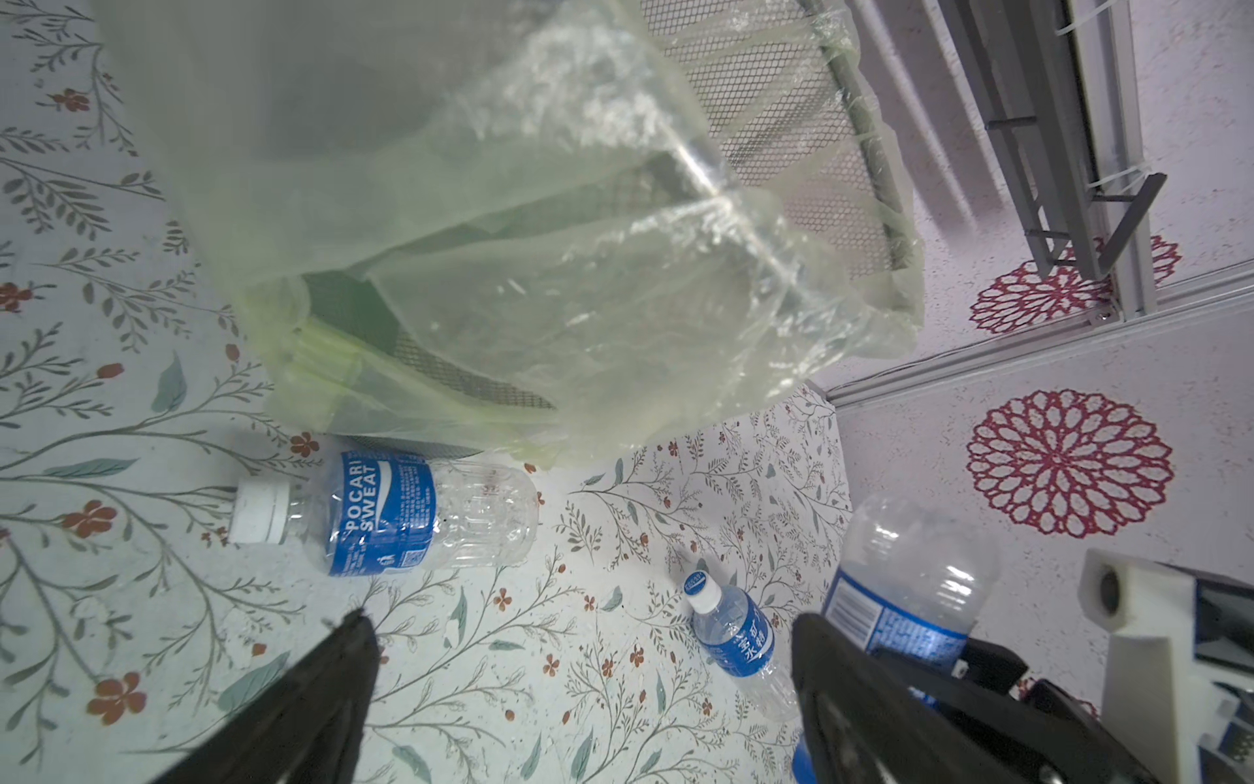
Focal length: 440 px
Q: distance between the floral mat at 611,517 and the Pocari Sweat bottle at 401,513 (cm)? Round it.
21
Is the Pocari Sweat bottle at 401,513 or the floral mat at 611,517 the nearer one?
Pocari Sweat bottle
